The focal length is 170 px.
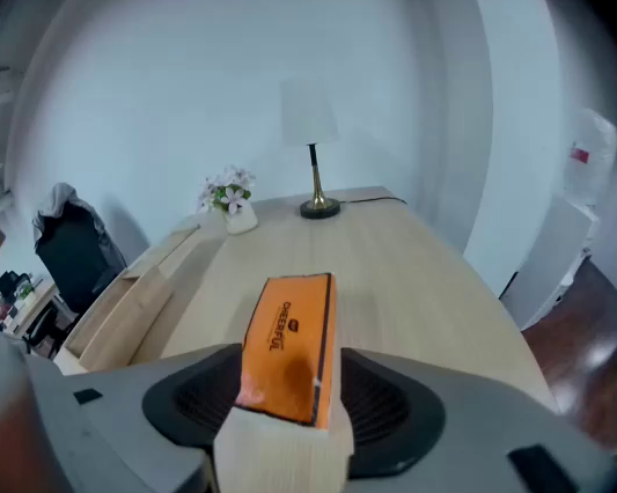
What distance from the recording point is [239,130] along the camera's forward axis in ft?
2.053

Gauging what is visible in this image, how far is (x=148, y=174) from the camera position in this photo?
68.0 centimetres

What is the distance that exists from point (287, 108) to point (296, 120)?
0.043m

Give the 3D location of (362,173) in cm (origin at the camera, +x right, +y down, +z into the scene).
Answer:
(23.3, -31.5, 71.2)

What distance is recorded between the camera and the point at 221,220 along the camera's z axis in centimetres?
63.7

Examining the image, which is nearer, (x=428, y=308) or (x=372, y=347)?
(x=372, y=347)

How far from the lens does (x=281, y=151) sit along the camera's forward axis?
0.676m

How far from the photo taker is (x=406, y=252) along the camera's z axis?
321 millimetres

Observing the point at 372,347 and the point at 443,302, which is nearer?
the point at 372,347

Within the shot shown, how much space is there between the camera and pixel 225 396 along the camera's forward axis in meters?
0.062

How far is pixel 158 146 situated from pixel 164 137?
64mm

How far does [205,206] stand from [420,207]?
89.7 cm

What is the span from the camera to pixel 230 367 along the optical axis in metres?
0.074

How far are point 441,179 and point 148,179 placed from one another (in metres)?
1.452

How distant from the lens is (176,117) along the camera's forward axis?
1.857 feet

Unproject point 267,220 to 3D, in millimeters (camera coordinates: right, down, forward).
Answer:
(-130, -86, 554)

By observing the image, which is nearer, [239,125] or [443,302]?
[443,302]
